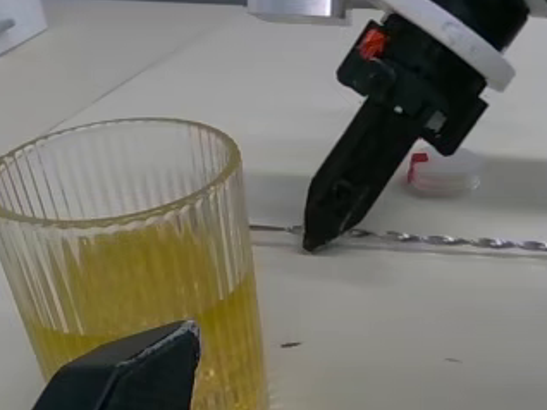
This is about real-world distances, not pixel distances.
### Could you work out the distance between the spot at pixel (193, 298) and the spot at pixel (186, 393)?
About 93 mm

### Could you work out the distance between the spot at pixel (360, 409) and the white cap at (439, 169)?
About 170 mm

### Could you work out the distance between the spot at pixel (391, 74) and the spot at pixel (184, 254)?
About 134 mm

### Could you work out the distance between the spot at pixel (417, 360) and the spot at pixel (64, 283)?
About 132 mm

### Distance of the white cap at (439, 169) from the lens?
About 362 mm

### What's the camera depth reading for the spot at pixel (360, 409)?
About 231 mm

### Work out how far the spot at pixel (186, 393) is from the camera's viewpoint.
About 95 mm

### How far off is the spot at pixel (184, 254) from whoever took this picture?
About 181 mm

